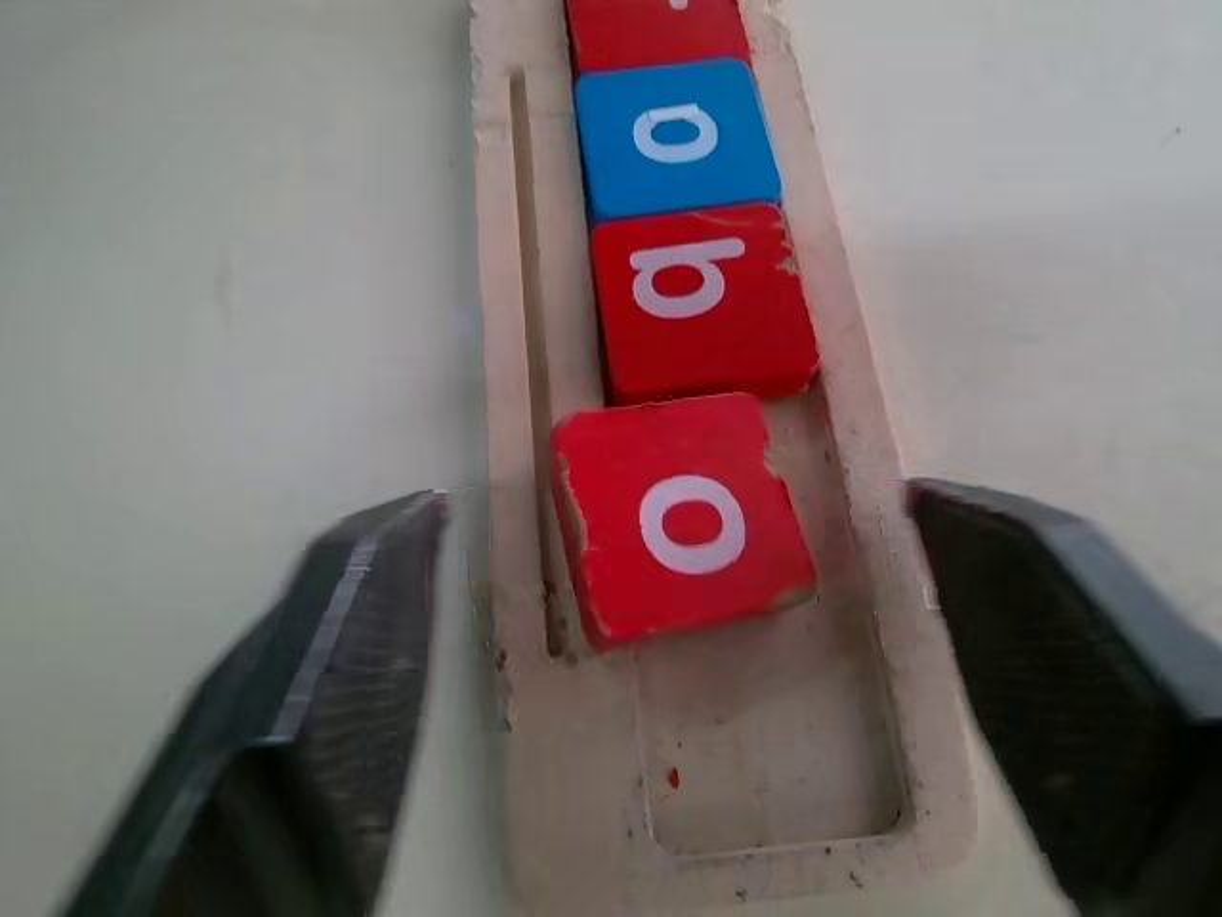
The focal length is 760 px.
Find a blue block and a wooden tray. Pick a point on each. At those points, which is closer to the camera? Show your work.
Blue block: at (673, 134), depth ≈ 12.5 cm
Wooden tray: at (808, 725), depth ≈ 10.0 cm
Compare the depths: 10.0 < 12.5
Closer: wooden tray
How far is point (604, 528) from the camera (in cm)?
9.7
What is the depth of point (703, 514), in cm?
9.8
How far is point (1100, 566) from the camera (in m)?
0.068
